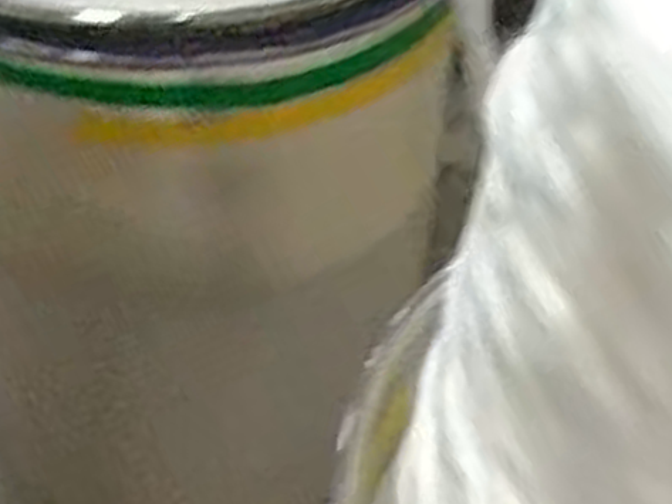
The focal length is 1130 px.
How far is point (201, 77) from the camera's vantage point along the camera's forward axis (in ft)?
2.57

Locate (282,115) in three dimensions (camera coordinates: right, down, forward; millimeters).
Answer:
(-40, -99, 823)

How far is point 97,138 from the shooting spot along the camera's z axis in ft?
2.67

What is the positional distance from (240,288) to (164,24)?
27.3 centimetres

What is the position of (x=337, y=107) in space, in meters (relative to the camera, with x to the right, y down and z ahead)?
(0.001, -0.109, 0.846)

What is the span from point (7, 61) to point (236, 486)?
0.48 meters

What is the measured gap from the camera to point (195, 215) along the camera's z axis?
0.88 meters

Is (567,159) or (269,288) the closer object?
(567,159)

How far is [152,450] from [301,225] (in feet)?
0.96

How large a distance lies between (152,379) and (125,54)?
35.2 centimetres

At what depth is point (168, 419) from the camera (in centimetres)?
104.1

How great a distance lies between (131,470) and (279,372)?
182mm

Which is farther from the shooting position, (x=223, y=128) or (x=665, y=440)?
(x=223, y=128)

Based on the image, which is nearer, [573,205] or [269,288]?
[573,205]

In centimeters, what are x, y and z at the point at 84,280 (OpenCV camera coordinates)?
(-20.6, 2.3, 92.1)

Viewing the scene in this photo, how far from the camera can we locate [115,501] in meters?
1.09

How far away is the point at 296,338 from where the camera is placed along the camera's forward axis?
1001 millimetres

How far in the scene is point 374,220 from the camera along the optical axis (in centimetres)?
93.0

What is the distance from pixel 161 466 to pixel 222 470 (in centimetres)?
5.8

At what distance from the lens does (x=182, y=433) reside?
1053 millimetres

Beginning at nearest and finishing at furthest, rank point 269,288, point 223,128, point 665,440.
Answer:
1. point 665,440
2. point 223,128
3. point 269,288

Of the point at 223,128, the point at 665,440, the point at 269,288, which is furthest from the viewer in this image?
the point at 269,288

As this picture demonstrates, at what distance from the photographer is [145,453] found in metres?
1.05
